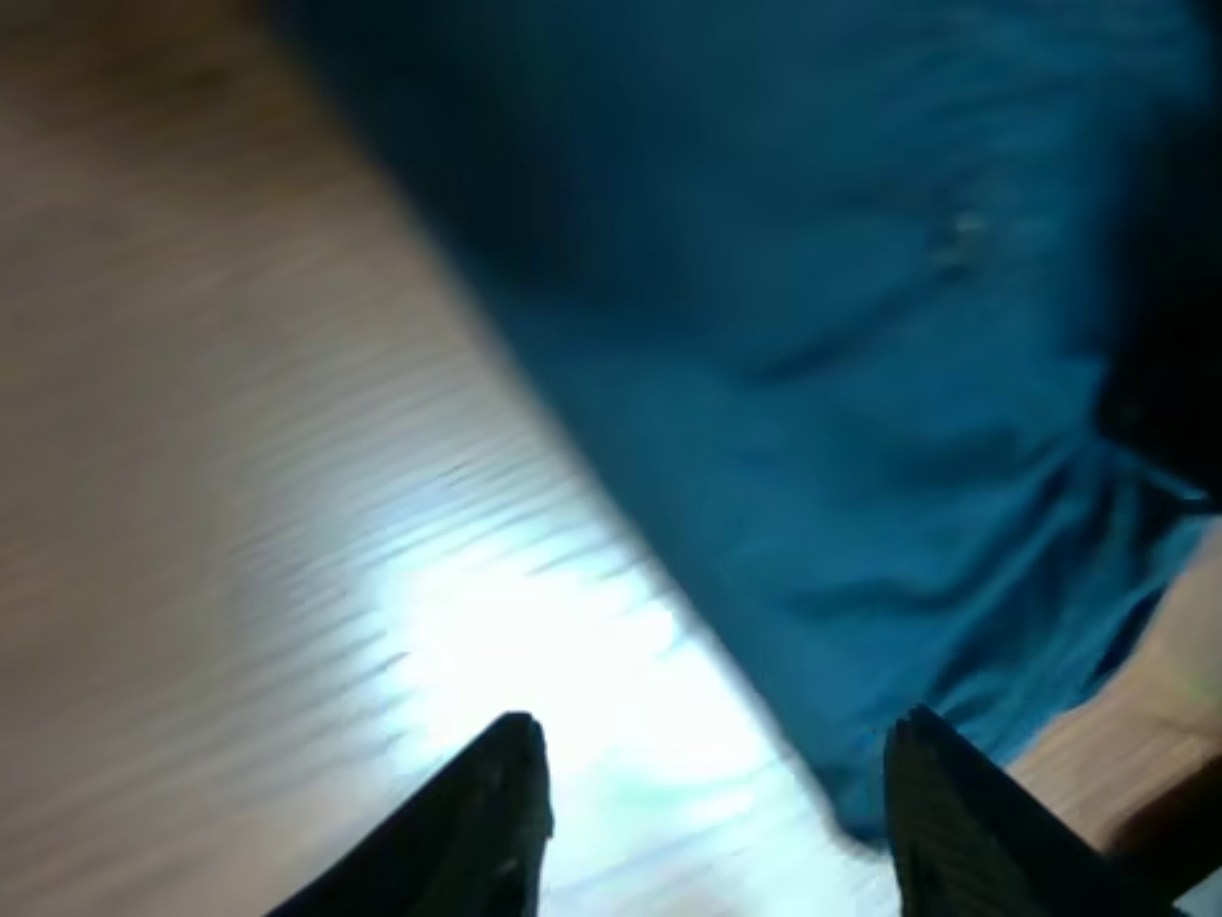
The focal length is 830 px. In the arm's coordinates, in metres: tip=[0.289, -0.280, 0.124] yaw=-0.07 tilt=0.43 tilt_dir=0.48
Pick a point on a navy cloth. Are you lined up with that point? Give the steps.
Navy cloth: pixel (823, 220)
Spot straight below the gripper: (530, 473)
Offset right in the picture ≈ 0.081 m
Offset up in the picture ≈ 0.065 m
Picture right, in the arm's axes = (cos(yaw), sin(yaw)) = (cos(-0.07), sin(-0.07)) = (0.998, -0.070)
Picture up, in the arm's axes = (-sin(yaw), cos(yaw)) = (0.070, 0.998)
Move = offset right × picture right + offset up × picture up = 0.081 × (0.998, -0.070) + 0.065 × (0.070, 0.998) = (0.085, 0.059) m
Goal = tip + move = (0.289, -0.280) + (0.085, 0.059) = (0.374, -0.221) m
Distance to move = √(0.085² + 0.059²) = 0.103 m
Lined up (within 0.02 m)? 0.103 ≥ 0.02, so no
